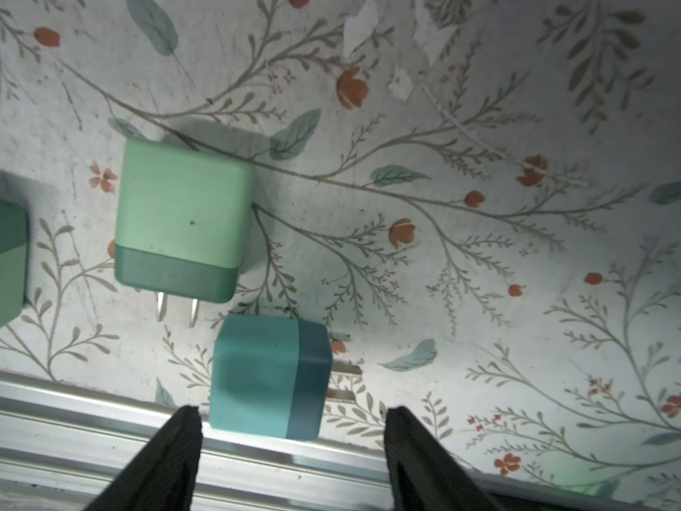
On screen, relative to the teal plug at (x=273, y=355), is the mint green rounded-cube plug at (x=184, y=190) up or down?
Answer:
Up.
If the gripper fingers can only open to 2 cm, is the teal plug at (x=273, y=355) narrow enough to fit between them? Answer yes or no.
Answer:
No.
